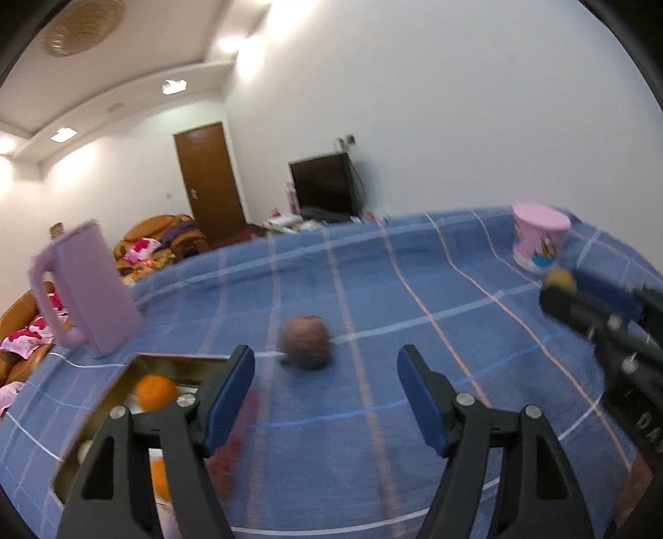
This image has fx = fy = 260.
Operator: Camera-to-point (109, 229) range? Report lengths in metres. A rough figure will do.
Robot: 2.9 m.
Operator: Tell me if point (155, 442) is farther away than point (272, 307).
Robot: No.
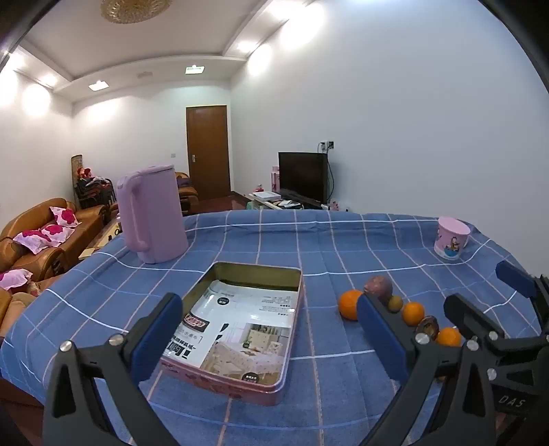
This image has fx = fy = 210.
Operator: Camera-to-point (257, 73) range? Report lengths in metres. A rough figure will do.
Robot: 2.5 m.
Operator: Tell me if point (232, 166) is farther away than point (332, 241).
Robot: Yes.
